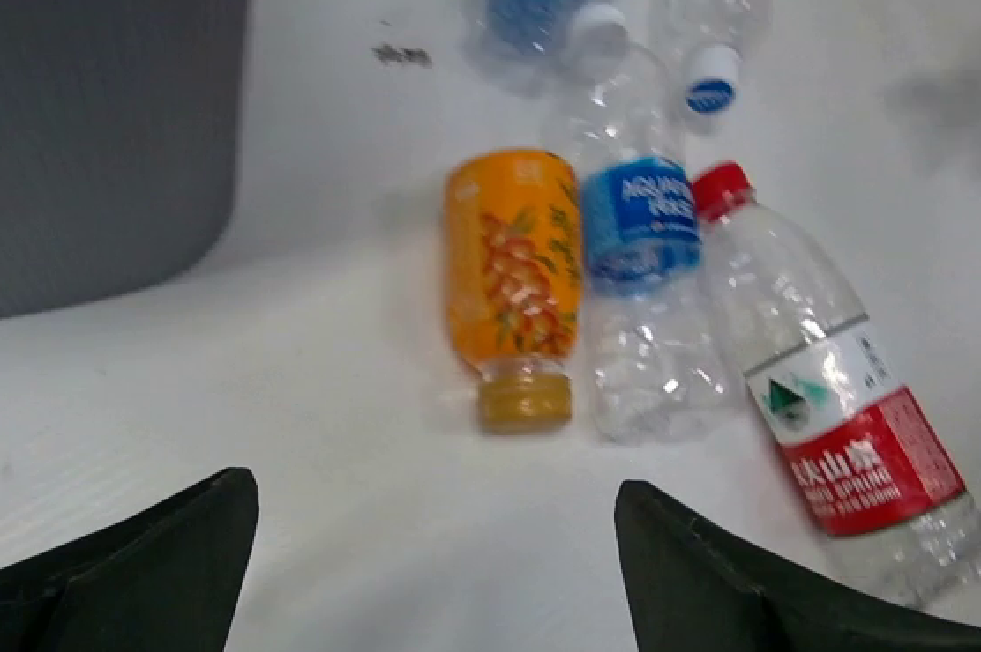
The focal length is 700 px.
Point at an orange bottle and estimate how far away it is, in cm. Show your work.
Pixel: (514, 221)
Opposite edges: (512, 150), (516, 430)
Apparent size = sqrt((516 - 512)^2 + (430 - 150)^2) = 280 px
Actual size: about 11.9 cm
Distance = focal length * actual size / apparent size = 700 * 11.9 / 280 = 29.8 cm
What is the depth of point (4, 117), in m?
0.172
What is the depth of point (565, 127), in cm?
38.2
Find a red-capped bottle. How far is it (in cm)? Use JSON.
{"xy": [874, 473], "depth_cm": 30.7}
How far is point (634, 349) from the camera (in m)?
0.349
